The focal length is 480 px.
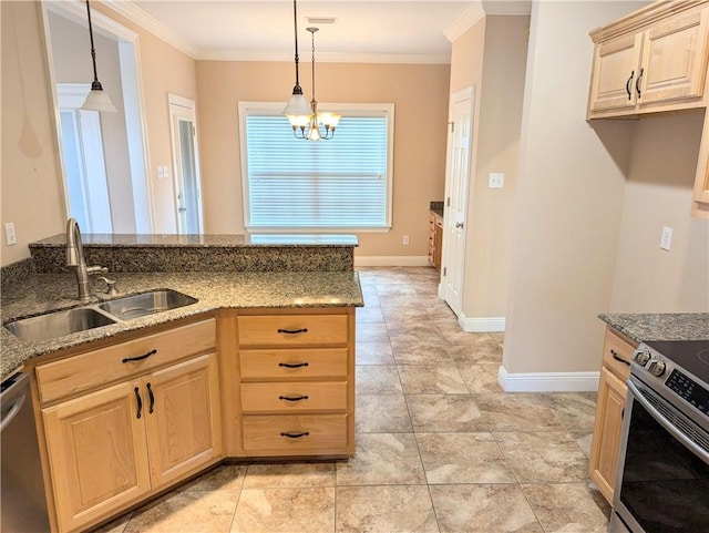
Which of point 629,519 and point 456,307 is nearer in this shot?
point 629,519

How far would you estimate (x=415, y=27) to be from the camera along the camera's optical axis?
14.7 feet

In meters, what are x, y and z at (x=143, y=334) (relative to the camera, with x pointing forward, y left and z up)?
(1.95, 0.86, -0.28)

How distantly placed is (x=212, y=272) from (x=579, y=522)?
7.09 ft

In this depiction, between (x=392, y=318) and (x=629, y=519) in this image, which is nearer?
(x=629, y=519)

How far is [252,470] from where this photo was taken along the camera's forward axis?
2.41 metres

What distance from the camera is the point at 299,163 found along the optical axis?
6.26 meters

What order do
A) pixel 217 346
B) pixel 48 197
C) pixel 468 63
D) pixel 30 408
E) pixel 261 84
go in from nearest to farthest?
pixel 30 408 → pixel 217 346 → pixel 48 197 → pixel 468 63 → pixel 261 84

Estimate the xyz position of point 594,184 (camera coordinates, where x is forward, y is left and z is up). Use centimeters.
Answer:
(287, -144, 49)

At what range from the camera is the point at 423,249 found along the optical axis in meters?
6.58

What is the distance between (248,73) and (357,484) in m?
5.14

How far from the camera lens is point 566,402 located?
3062mm

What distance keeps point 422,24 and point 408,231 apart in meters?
2.73

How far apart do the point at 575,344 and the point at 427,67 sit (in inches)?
165

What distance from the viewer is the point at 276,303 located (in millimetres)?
2186

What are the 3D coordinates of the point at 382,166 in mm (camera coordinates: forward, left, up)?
(6285, -371, 1310)

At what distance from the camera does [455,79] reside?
4.59 metres

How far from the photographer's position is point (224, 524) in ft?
6.76

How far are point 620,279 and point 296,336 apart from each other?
6.74 feet

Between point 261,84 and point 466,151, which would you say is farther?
point 261,84

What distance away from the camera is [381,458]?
250 centimetres

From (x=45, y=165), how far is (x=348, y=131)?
13.2ft

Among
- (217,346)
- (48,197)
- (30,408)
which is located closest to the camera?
(30,408)
